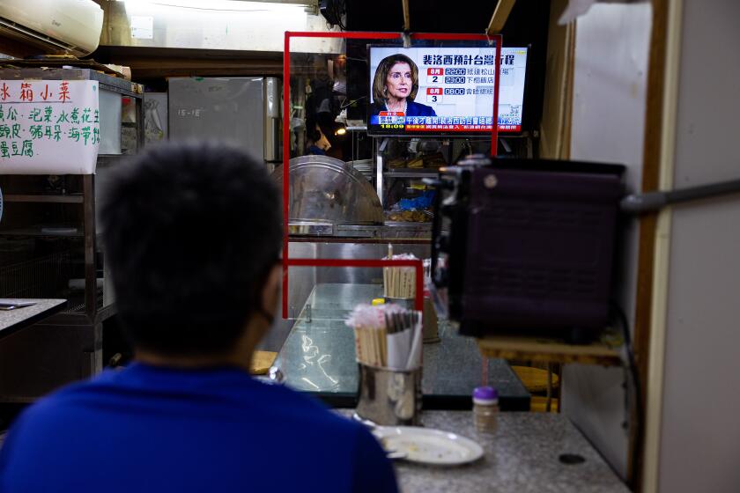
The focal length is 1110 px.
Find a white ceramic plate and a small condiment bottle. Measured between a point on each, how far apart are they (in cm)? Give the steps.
White ceramic plate: pixel (427, 445), depth ≈ 199.2 cm
Small condiment bottle: pixel (485, 408), depth ≈ 207.5 cm
Difference across the image ≈ 12.4 cm
Depth difference = 207.5 - 199.2 = 8.3 cm
Straight-line distance = √(difference across the image² + depth difference²) = √(12.4² + 8.3²) = 14.9 cm
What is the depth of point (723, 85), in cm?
180.8
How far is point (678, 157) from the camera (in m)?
1.813
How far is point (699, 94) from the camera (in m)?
1.809
